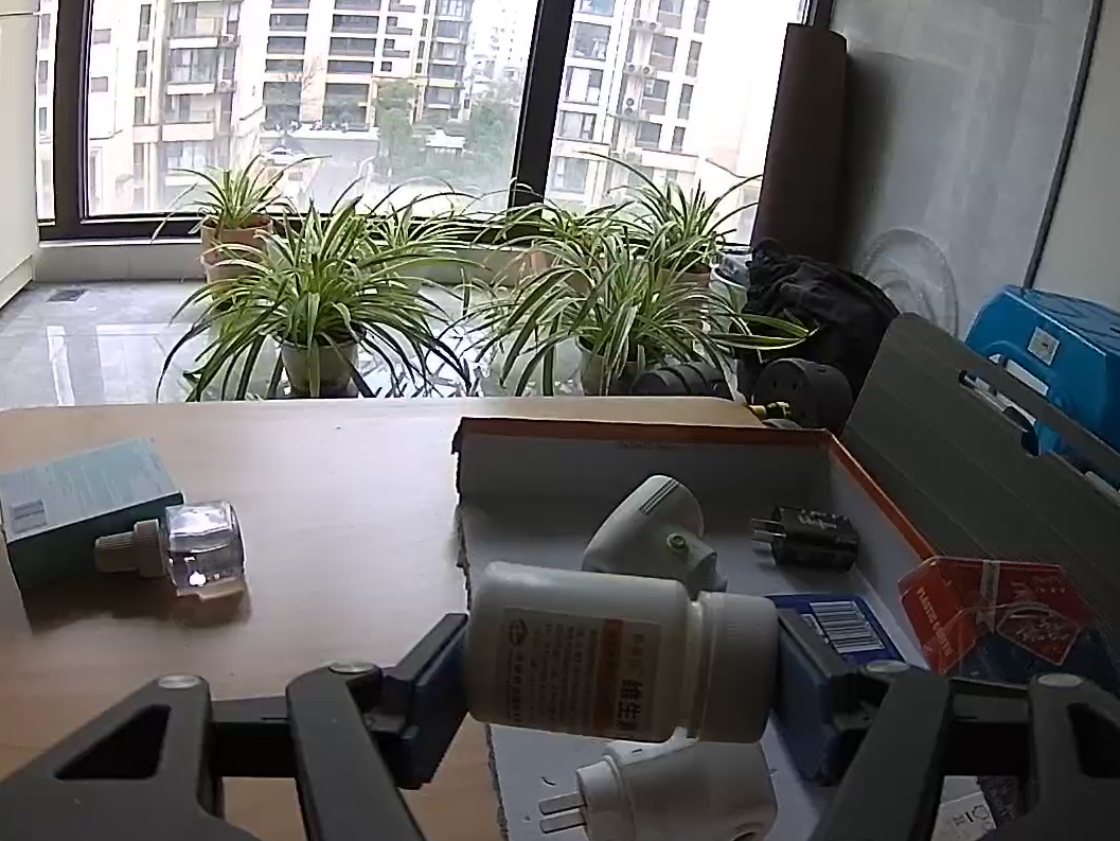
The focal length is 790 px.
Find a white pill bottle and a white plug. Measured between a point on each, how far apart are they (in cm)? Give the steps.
White pill bottle: pixel (610, 655), depth ≈ 13.0 cm
White plug: pixel (680, 794), depth ≈ 23.6 cm
Gap across the image ≈ 7.8 cm
Depth gap = 23.6 - 13.0 = 10.6 cm
Total distance = √(gap across the image² + depth gap²) = √(7.8² + 10.6²) = 13.2 cm
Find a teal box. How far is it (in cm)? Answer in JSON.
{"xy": [56, 508], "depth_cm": 31.4}
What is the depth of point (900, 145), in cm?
160.8
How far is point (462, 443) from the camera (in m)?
0.42
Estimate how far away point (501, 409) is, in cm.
54.6
